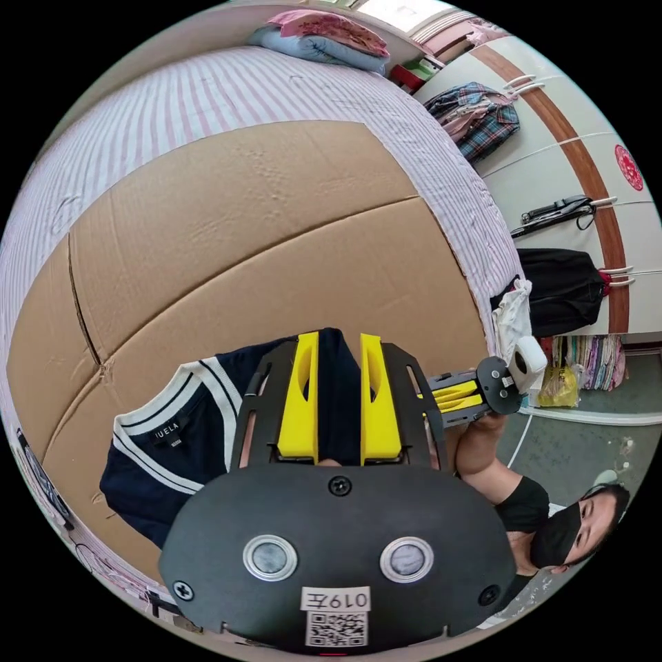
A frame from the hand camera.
Depth reading at the spot at pixel (428,176)? -> around 49.1 cm
Depth reading at the spot at pixel (214,450)? -> around 22.4 cm
Based on this photo, what's the distance between the spot at pixel (224,229) and the spot at pixel (234,408)? -> around 26.6 cm
Relative to the camera, is the spot at pixel (374,167) farther off than the spot at pixel (187,424)? -> yes
How far does the spot at pixel (234,408) lie from the point of view of this shot? -> around 24.2 cm
Is the spot at pixel (171,395) farther from the camera than the spot at pixel (224,229), or is it the other way around? -> the spot at pixel (224,229)
